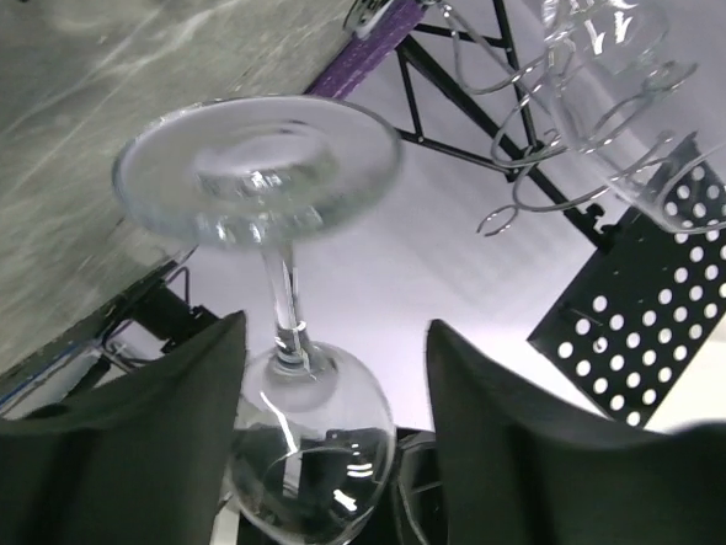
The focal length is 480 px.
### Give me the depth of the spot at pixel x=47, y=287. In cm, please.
25.8

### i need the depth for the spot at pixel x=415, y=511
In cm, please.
23.7

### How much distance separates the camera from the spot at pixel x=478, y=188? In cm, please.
94.5

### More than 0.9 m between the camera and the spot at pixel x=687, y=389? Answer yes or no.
Yes

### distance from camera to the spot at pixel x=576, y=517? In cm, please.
5.3

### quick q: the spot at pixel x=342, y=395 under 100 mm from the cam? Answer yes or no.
No

